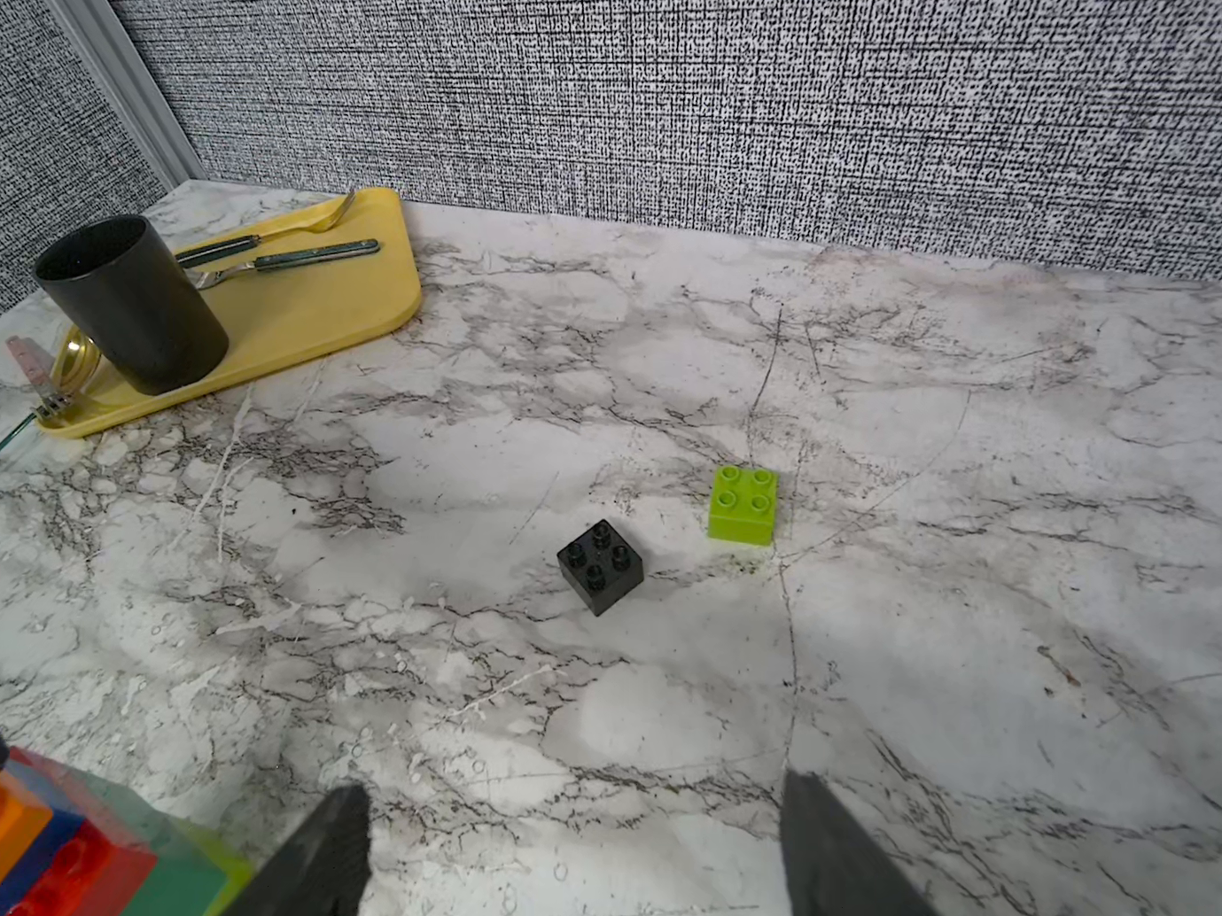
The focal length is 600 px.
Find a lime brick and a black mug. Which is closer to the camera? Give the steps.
Lime brick: pixel (742, 498), depth ≈ 30.9 cm
Black mug: pixel (109, 273), depth ≈ 40.2 cm
Comparison: 30.9 < 40.2
Answer: lime brick
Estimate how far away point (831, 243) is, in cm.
45.3
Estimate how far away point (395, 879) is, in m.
0.248
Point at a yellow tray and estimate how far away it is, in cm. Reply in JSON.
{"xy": [299, 314], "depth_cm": 50.8}
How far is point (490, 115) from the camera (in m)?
0.538
